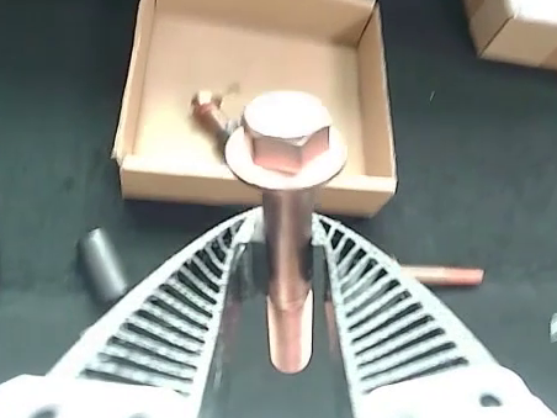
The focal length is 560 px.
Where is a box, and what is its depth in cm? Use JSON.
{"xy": [219, 25], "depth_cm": 39.0}
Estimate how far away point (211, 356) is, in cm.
8.6
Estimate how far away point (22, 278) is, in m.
0.275
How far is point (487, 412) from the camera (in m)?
0.074
